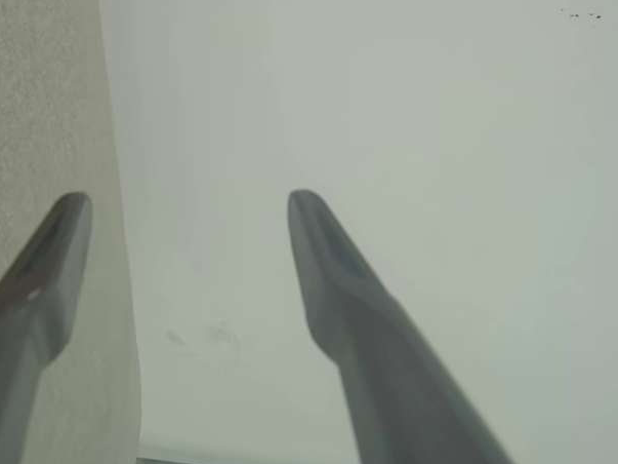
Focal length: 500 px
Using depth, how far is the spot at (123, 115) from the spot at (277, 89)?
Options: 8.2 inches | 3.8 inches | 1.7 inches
8.2 inches

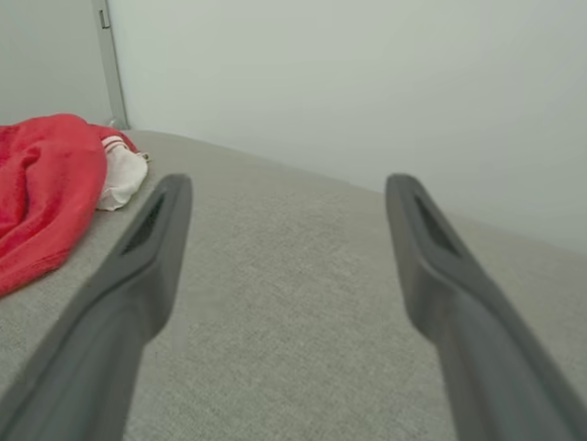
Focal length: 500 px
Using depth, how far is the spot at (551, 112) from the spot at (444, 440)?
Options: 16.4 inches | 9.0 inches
16.4 inches

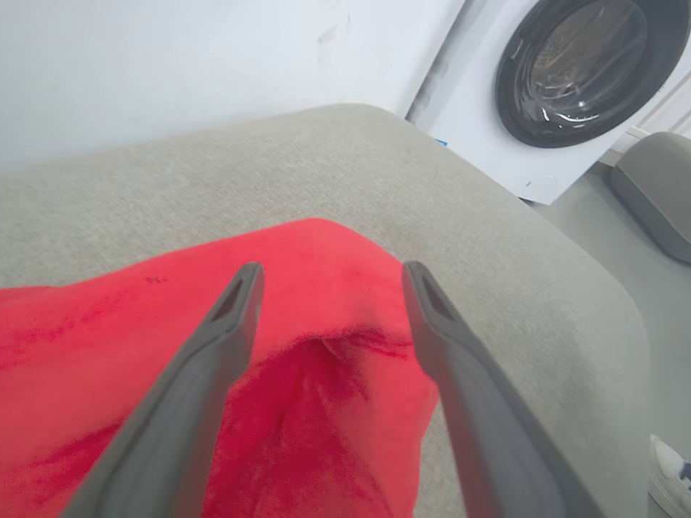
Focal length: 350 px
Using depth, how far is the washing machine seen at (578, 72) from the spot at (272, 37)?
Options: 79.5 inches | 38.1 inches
38.1 inches

